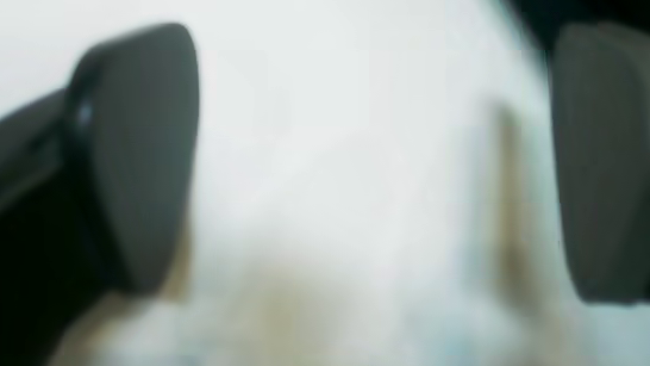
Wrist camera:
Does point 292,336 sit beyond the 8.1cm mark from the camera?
yes
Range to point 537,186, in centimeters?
Approximately 15.0cm.
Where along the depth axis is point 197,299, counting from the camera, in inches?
4.8in or so.
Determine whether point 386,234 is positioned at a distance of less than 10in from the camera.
yes
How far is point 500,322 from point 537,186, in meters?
I'd say 0.033m.
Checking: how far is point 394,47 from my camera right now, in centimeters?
12.6cm.
